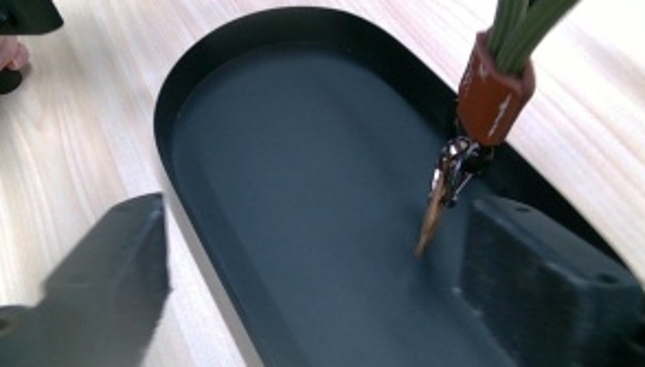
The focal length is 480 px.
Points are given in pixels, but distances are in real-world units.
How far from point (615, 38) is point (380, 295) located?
23.4 centimetres

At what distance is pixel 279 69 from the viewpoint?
31.4cm

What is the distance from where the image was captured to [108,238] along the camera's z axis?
82 mm

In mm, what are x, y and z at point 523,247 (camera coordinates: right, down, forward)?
(34, 11, 85)

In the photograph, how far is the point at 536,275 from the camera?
81 millimetres

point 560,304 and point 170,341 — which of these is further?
point 170,341

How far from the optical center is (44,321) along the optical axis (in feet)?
0.20

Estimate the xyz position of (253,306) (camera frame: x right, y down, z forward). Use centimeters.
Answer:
(-3.5, 6.1, 23.2)

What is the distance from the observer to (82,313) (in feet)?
0.21

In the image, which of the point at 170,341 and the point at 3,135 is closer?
the point at 170,341

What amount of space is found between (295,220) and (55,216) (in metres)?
0.14

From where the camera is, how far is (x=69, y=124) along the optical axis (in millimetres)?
294

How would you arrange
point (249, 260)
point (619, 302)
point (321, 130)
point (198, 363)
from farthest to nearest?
point (321, 130), point (249, 260), point (198, 363), point (619, 302)

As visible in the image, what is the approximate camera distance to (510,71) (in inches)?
6.54

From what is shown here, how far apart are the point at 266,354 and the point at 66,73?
242mm

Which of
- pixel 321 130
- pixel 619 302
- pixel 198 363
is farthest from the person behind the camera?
pixel 321 130

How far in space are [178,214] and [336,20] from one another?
0.506 feet

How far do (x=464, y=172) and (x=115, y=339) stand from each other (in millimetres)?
167

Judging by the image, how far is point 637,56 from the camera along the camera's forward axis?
12.50 inches

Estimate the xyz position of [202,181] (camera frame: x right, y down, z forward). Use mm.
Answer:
(-69, -1, 269)

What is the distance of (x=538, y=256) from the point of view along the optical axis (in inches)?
3.18

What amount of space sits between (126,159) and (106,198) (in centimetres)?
2.8

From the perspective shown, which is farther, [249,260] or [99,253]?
[249,260]
